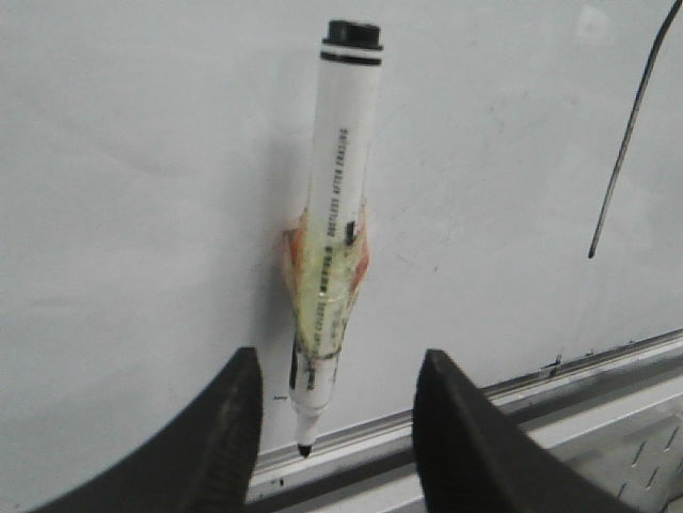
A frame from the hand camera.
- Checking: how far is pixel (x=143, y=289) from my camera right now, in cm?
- Around 13.7 centimeters.
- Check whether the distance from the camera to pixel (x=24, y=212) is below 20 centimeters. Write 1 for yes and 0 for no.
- 1
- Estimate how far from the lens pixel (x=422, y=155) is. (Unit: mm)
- The depth is 161 millimeters.
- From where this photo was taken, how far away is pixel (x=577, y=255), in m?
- The depth is 0.220 meters.
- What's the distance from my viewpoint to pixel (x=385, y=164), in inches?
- Approximately 6.1 inches.
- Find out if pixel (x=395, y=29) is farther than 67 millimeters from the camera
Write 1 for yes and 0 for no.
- 1
